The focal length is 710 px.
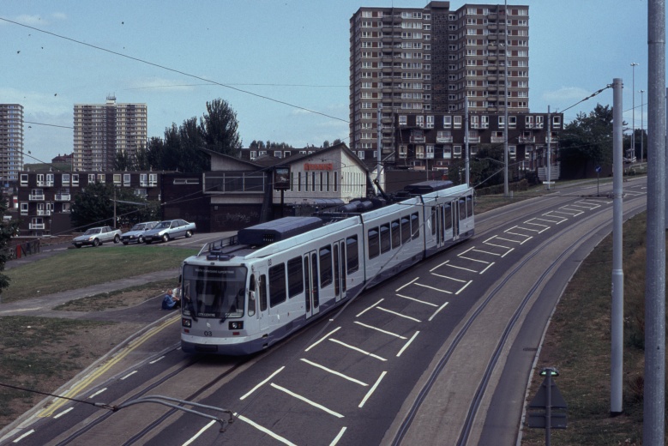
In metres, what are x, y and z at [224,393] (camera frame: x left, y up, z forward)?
(2.52, -3.91, 16.23)

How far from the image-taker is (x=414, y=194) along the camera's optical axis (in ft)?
101

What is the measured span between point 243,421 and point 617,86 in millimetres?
10340

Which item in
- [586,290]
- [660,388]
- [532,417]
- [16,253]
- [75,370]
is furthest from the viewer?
[16,253]

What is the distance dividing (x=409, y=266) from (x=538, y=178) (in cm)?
5124

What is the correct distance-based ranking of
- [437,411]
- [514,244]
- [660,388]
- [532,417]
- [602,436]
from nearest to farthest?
1. [660,388]
2. [532,417]
3. [602,436]
4. [437,411]
5. [514,244]

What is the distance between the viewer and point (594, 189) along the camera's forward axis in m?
58.6

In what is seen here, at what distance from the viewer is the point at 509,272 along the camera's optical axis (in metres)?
29.4

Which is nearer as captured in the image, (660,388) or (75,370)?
(660,388)

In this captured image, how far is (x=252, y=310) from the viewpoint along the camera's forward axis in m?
18.1

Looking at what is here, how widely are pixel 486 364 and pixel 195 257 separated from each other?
817cm

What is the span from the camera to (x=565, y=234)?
38688 mm

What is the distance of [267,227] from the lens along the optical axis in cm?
2042

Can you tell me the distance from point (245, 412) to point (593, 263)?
20.1 meters

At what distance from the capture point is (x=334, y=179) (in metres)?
61.2

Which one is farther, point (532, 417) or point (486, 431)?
point (486, 431)

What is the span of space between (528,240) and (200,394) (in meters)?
24.8

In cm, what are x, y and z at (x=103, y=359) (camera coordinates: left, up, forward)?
(642, -381, 1969)

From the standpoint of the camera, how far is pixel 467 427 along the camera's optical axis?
14.3m

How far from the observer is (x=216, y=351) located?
18109 mm

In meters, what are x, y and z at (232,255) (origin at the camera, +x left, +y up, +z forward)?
(2.67, -0.85, 18.62)

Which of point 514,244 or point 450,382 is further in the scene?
point 514,244

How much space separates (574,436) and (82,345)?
565 inches
